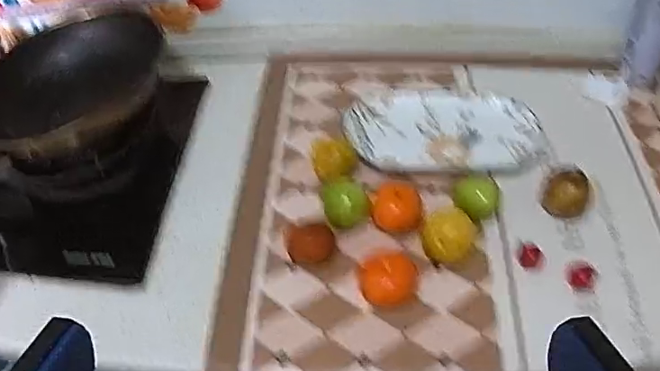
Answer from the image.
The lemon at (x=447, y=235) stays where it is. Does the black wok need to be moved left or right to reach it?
Right.
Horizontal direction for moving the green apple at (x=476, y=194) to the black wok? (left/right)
Left.
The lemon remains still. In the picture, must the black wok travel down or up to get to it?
Down.
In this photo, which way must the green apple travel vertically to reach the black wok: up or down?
Up.
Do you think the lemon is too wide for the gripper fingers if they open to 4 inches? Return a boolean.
False
